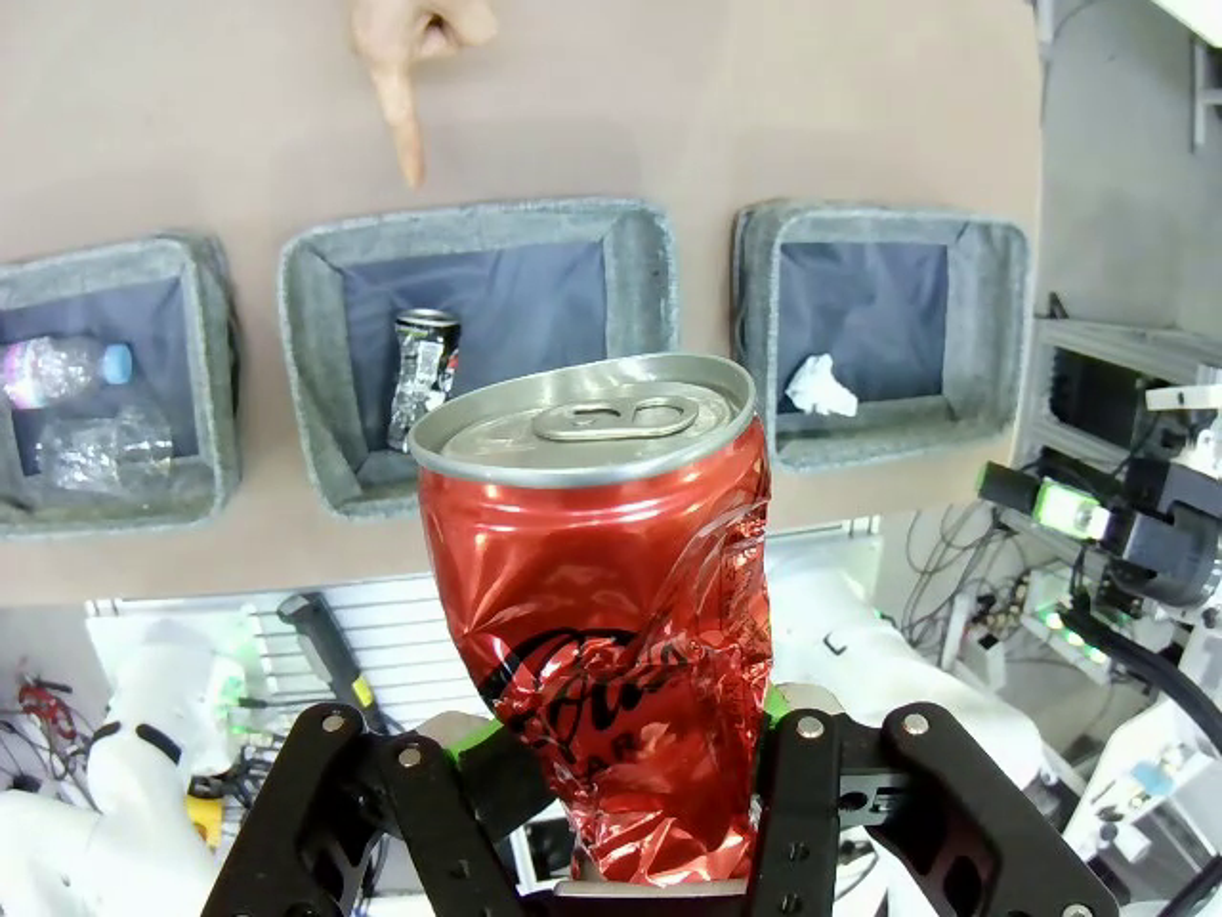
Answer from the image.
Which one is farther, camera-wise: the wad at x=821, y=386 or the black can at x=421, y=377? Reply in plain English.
The wad lies farther out.
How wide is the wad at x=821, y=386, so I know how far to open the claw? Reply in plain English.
The wad at x=821, y=386: about 4.8 centimeters.
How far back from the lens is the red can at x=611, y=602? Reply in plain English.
Roughly 9.2 centimeters from the viewpoint.
